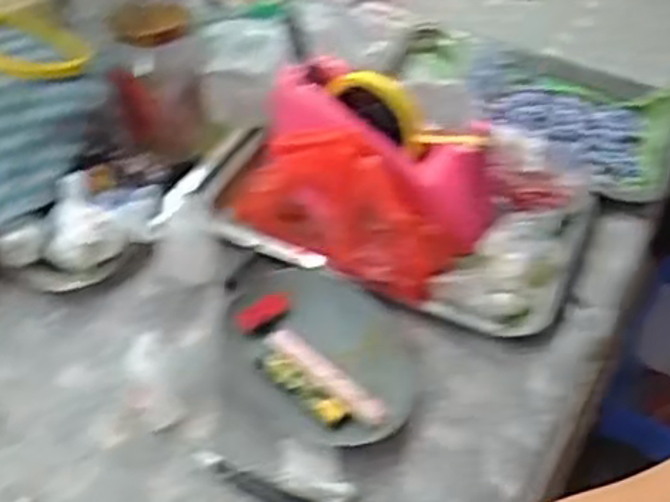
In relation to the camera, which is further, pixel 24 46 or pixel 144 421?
pixel 24 46

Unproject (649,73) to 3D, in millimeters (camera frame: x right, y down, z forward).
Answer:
(335, -190, 1008)

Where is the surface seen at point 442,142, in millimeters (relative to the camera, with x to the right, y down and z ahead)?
(87, -88, 767)

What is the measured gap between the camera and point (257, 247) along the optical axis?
2.548 ft

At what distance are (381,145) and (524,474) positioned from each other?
0.279 m

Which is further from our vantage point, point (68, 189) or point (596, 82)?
point (596, 82)

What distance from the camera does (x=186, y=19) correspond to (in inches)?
34.33

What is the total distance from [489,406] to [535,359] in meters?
0.057

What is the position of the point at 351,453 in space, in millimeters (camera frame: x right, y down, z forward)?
(11, 137, 641)

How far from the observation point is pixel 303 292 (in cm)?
73.0

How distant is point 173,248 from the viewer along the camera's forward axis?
75.7cm

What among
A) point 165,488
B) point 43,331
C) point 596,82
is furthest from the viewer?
point 596,82

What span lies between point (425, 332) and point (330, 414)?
0.357ft

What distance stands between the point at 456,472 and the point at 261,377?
0.496ft

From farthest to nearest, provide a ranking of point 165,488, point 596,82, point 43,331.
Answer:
point 596,82, point 43,331, point 165,488

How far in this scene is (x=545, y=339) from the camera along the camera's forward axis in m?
0.725

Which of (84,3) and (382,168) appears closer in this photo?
(382,168)

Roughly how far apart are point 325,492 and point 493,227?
0.287m

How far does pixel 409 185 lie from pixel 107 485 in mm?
331

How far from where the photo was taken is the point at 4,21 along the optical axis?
777 mm

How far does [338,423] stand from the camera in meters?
0.662

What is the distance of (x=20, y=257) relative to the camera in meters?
0.725

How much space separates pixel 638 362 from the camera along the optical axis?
94.1cm
